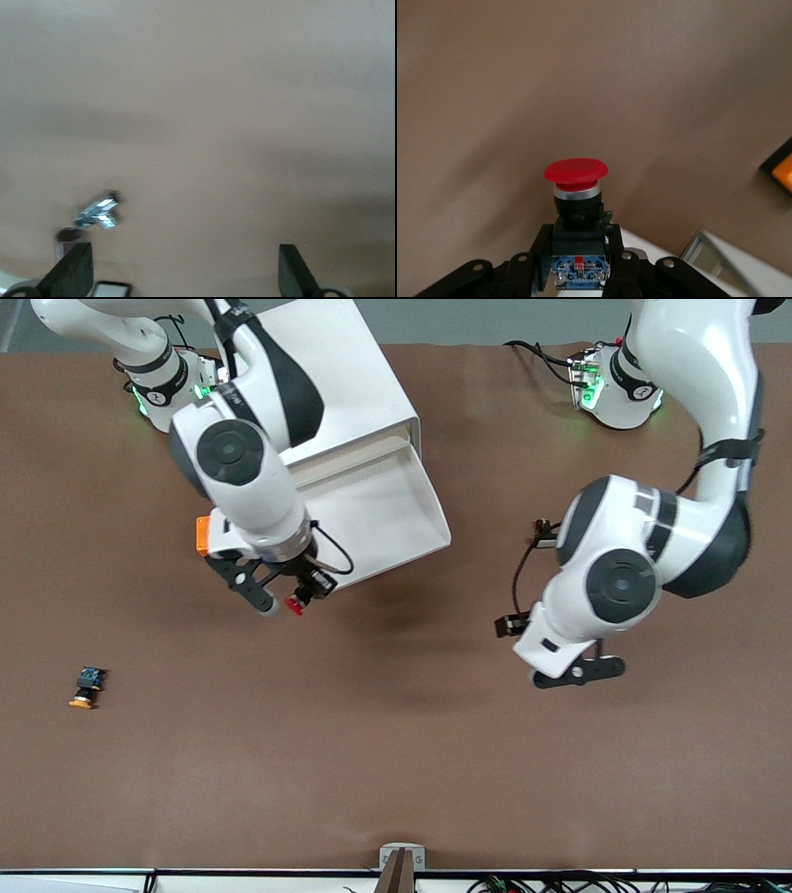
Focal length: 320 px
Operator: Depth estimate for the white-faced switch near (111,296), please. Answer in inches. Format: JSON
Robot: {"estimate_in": 16.6}
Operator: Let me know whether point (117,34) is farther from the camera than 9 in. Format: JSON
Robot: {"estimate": true}
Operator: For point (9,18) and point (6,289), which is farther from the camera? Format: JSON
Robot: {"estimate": "point (6,289)"}
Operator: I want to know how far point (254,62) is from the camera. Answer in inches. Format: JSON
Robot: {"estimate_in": 12.9}
